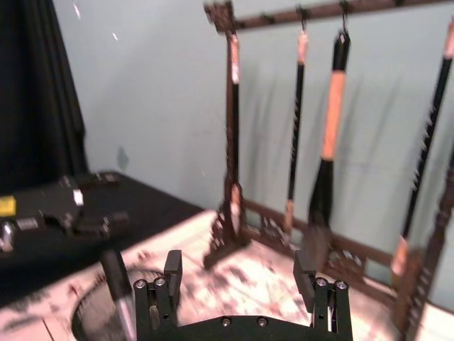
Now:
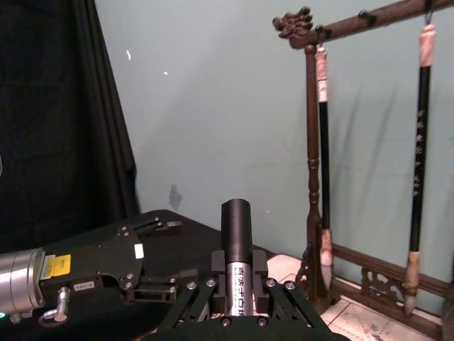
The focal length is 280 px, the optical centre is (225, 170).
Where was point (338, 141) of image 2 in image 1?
[259, 115]
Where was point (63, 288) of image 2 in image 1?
[7, 222]
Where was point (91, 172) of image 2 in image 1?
[36, 131]
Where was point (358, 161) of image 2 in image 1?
[273, 134]
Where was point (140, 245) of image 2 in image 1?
[79, 192]
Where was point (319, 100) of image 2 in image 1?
[233, 81]
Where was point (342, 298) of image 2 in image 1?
[251, 241]
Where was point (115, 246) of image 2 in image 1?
[57, 194]
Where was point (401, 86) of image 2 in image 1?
[305, 74]
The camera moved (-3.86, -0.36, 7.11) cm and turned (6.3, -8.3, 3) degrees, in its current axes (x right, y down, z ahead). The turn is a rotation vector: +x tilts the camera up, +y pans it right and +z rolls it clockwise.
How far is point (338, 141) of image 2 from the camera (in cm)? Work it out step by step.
Same point in image 1: (259, 115)
Lens distortion: small
Without the rotation = (259, 115) rotated by (-6.3, 8.3, -3) degrees = (298, 143)
Shift in x = 298 − 338 = -40 px
Pixels from centre = 298 − 225 = 73 px
Depth = (focal length × move right − pixels from centre × move ahead) / shift = (280 × (-3.86) − 73 × 7.11) / (-40) = (-1080.8 − 519.03) / (-40) = -1599.83 / (-40) = 40.0 cm
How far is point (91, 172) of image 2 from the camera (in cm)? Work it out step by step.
Same point in image 1: (36, 131)
Lens distortion: small
Without the rotation = (36, 131) rotated by (-6.3, 8.3, -3) degrees = (90, 172)
Shift in x = 90 − 91 = -1 px, too small to triangulate
Depth by eye ≈ 89.3 cm
